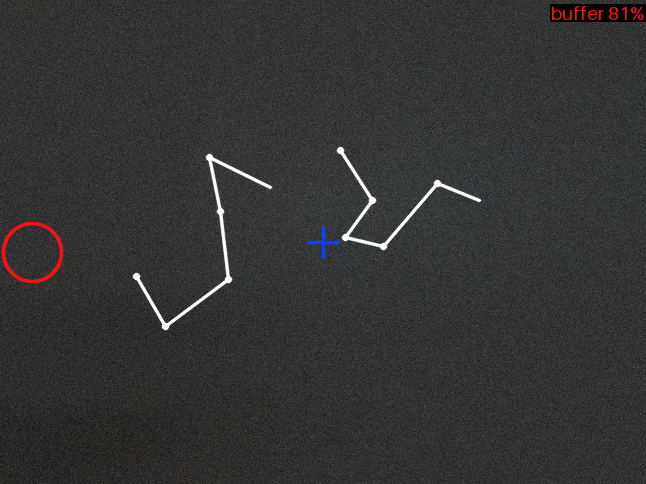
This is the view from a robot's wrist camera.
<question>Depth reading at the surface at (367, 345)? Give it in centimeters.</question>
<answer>55.6</answer>
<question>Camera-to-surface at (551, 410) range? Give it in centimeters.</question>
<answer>56.9</answer>
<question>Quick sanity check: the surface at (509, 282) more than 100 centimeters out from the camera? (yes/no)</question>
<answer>No.</answer>
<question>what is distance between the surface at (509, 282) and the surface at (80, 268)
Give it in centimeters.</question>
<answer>32.7</answer>
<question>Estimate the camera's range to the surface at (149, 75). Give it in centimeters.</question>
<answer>54.2</answer>
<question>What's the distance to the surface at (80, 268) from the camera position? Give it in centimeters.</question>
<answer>53.4</answer>
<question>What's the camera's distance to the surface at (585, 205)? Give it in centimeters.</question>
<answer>57.3</answer>
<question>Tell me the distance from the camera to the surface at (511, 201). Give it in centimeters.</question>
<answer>56.8</answer>
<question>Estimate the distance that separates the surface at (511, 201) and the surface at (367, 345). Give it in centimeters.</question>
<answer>15.4</answer>
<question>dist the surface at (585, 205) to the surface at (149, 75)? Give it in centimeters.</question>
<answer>34.4</answer>
